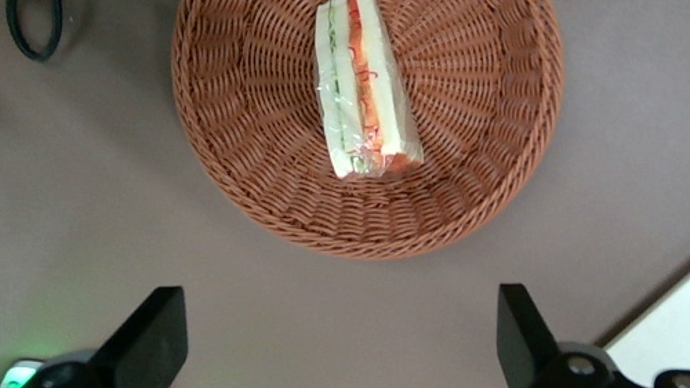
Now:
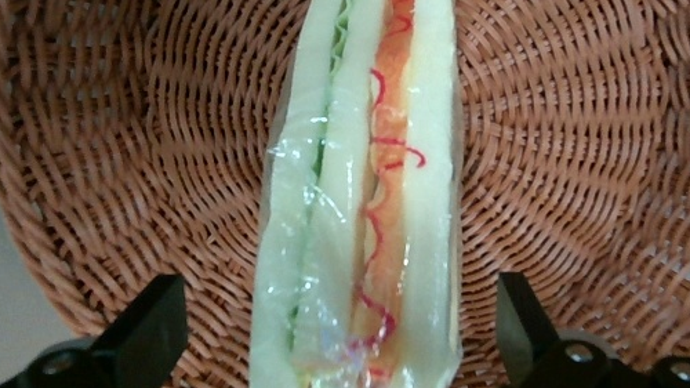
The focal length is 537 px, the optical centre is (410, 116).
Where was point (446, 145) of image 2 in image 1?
[384, 67]
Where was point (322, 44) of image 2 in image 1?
[325, 43]
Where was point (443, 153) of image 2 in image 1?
[384, 70]
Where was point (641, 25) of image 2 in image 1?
out of view
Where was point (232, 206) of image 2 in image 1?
[301, 140]
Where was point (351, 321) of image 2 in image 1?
[362, 133]
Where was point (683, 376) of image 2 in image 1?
on the gripper
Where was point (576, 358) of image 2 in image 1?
on the gripper
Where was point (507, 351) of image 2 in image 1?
on the gripper
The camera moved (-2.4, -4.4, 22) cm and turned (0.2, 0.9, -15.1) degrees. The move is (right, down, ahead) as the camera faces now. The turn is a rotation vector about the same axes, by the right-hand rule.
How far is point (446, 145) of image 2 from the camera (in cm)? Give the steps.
Match in image 1: (384, 67)
Lens distortion: small
Without the rotation = (384, 67) rotated by (-0.2, -0.9, 15.1) degrees = (389, 63)
Parallax in y = 63 - 145 = -82 px
Pixels from centre = 63 - 116 = -53 px
Depth = (focal length * move down - pixels from centre * move ahead) / parallax = (537 * (-4.4) - (-53) * 22) / (-82) = (-2362.8 - (-1166)) / (-82) = -1196.8 / (-82) = 14.6 cm
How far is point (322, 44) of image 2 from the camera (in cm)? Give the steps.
Match in image 1: (325, 43)
Lens distortion: small
Without the rotation = (325, 43) rotated by (-0.2, -0.9, 15.1) degrees = (338, 24)
Parallax in y = 24 - 44 = -20 px
Pixels from centre = 24 - 116 = -92 px
Depth = (focal length * move down - pixels from centre * move ahead) / parallax = (537 * (-4.4) - (-92) * 22) / (-20) = (-2362.8 - (-2024)) / (-20) = -338.8 / (-20) = 16.9 cm
